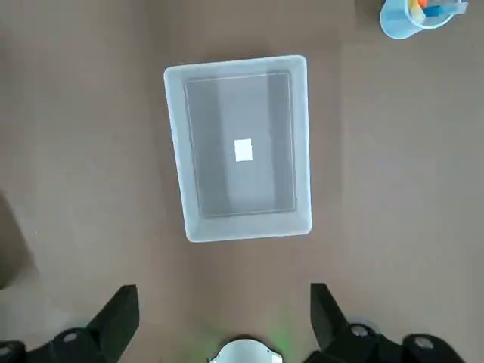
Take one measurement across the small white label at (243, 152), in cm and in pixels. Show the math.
Actual size ~ 4.4 cm
Opposite edges: (242, 139), (244, 160)
Apparent size = sqrt((244 - 242)**2 + (160 - 139)**2) = 21 px
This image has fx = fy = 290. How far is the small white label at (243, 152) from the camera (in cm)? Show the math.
Depth = focal length * actual size / apparent size = 290 * 4.4 / 21 = 60.8 cm
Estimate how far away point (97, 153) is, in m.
0.617
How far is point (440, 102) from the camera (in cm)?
58.1
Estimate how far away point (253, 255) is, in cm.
67.0
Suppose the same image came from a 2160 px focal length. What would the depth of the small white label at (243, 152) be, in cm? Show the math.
Depth = focal length * actual size / apparent size = 2160 * 4.4 / 21 = 452.6 cm
